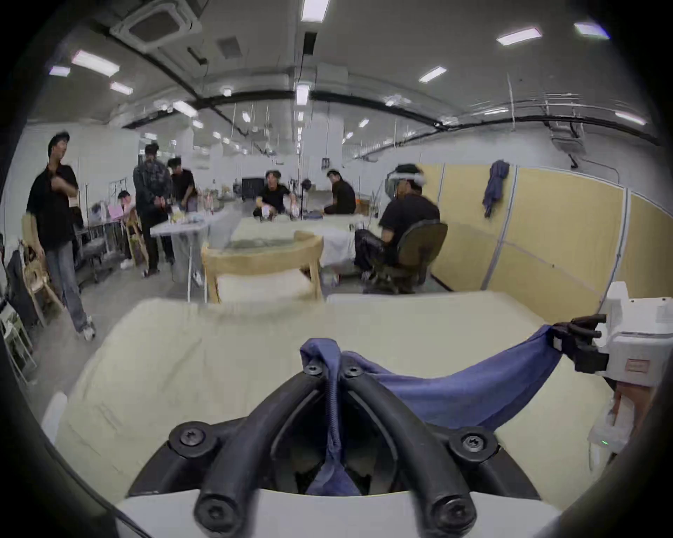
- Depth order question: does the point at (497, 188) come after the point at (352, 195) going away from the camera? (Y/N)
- N
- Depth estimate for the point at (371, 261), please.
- approx. 1.60 metres
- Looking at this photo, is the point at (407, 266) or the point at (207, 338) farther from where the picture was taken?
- the point at (407, 266)
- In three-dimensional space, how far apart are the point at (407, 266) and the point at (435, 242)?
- approx. 0.27 metres
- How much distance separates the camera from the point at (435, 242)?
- approx. 1.31 metres
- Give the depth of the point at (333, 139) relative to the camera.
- approx. 5.49 metres
